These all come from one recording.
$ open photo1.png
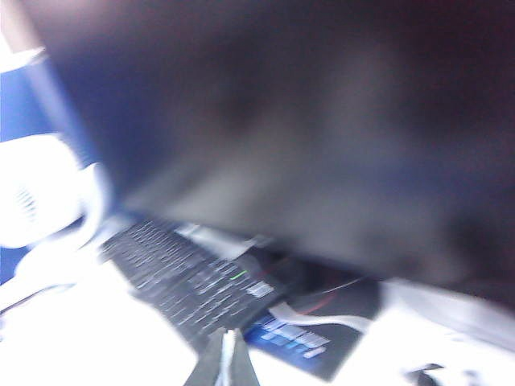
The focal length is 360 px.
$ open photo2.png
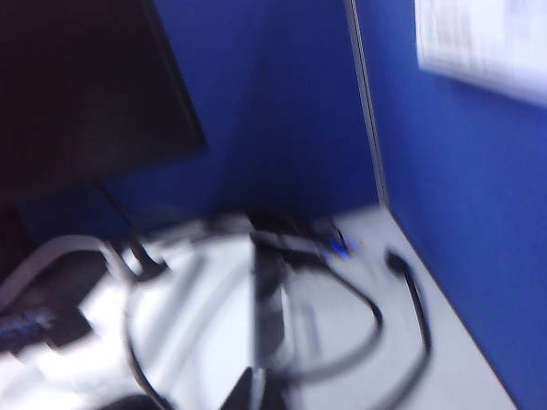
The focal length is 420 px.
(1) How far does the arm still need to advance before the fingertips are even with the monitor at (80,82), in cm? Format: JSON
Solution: {"estimate_cm": 33.9}
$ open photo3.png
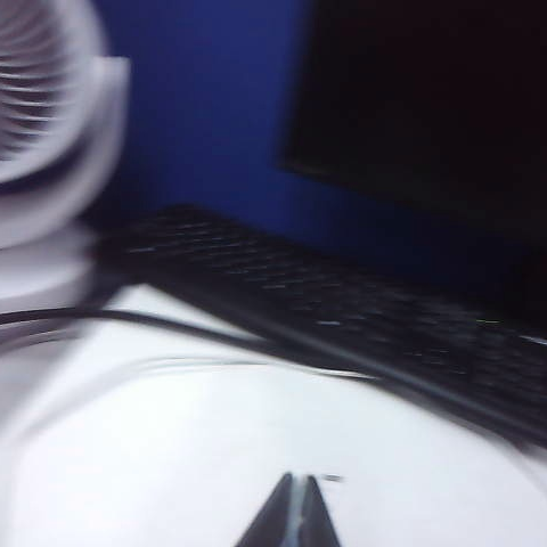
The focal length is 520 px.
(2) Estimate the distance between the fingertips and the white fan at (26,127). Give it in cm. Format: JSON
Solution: {"estimate_cm": 38.7}
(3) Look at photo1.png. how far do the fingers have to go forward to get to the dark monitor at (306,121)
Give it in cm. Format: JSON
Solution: {"estimate_cm": 25.8}
